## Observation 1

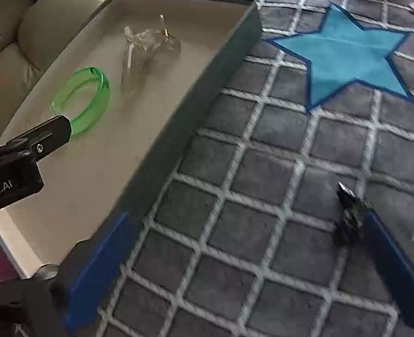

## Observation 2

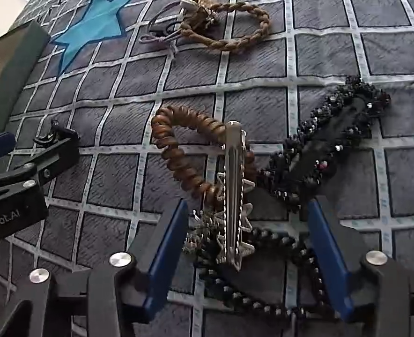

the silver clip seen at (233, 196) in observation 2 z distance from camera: 12cm
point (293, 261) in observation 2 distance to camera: 12cm
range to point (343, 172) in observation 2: 12cm
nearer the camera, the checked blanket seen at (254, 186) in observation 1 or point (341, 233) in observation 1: point (341, 233) in observation 1
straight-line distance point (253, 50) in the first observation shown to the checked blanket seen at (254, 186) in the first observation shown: 13cm
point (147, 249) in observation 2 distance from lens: 9cm
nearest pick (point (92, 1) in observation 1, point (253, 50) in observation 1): point (253, 50) in observation 1
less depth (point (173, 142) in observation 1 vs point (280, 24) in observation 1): point (173, 142) in observation 1
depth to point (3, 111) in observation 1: 51cm
